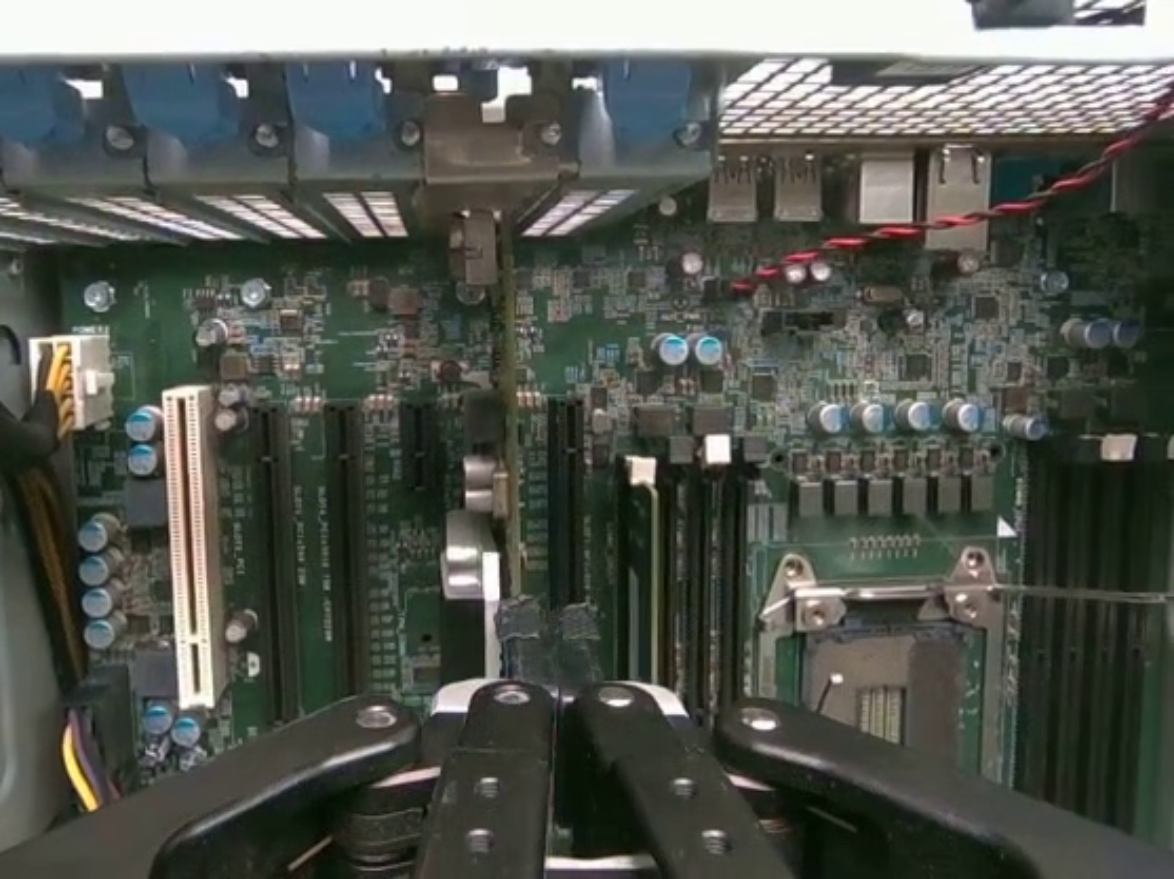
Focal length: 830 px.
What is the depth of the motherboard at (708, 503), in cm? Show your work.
Physical size ≈ 30.6 cm
Opposite edges: (79, 500), (1127, 505)
Size in the image = √((1127 − 79)² + (505 − 500)²) = 1048 px
Distance from the camera = focal length × physical size ÷ size in the image = 830 × 30.6 ÷ 1048 = 24.2 cm
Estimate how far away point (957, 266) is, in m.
0.24
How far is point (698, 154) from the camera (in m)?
0.12
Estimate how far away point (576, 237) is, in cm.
23.2
